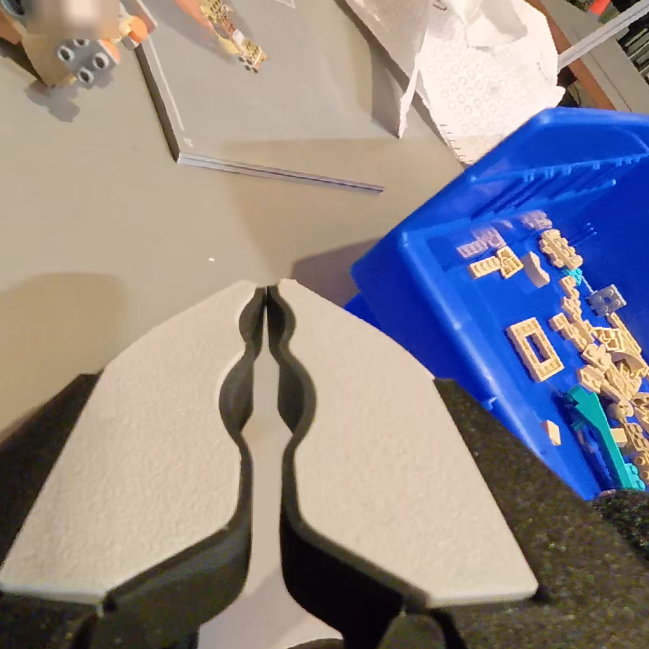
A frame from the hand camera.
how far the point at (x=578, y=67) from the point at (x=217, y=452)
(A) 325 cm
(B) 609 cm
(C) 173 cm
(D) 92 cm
(C)
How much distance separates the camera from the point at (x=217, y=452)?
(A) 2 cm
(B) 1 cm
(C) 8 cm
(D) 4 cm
(C)
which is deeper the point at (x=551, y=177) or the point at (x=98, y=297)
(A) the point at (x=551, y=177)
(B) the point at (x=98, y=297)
(A)
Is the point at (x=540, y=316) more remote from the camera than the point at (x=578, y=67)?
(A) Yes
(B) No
(B)
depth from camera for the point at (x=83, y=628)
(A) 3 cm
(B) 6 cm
(B)
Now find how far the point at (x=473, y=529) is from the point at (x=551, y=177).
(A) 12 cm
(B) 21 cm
(B)
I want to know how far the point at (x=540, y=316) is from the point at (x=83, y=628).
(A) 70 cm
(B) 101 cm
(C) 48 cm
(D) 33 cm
(D)
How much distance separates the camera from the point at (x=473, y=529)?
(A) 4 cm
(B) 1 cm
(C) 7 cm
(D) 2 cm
(C)
